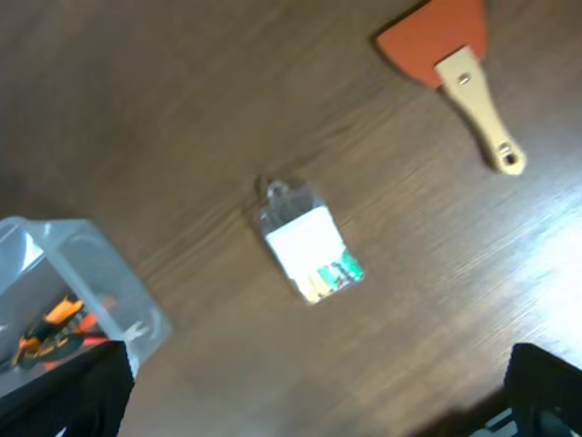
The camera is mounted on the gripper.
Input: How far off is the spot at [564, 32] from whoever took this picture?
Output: The spot at [564, 32] sits about 35.4 centimetres away.
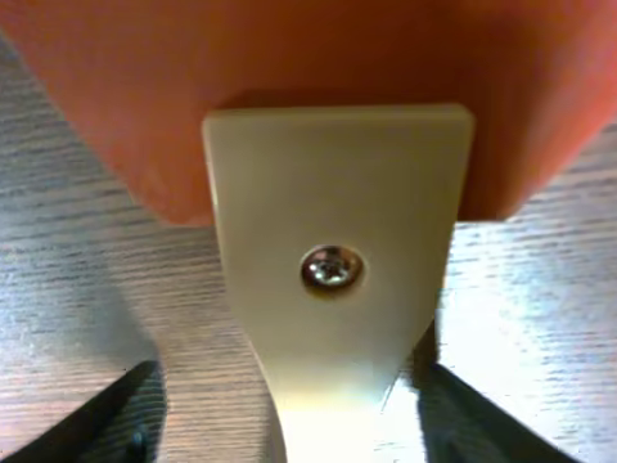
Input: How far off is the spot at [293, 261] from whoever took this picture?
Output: The spot at [293, 261] sits about 6.3 centimetres away.
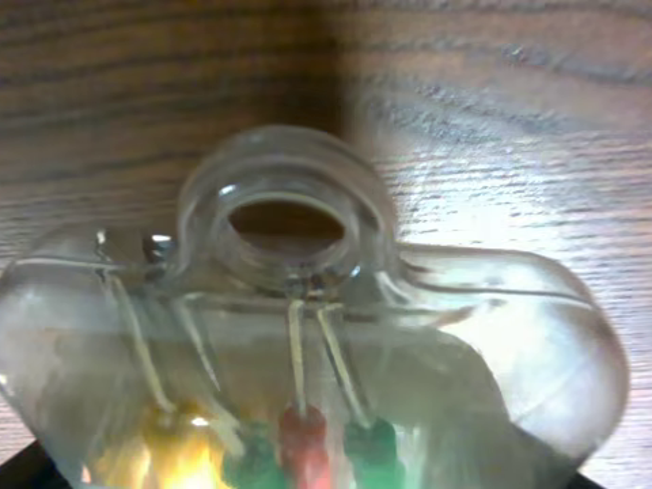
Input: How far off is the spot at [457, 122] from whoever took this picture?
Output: The spot at [457, 122] sits about 8.9 centimetres away.
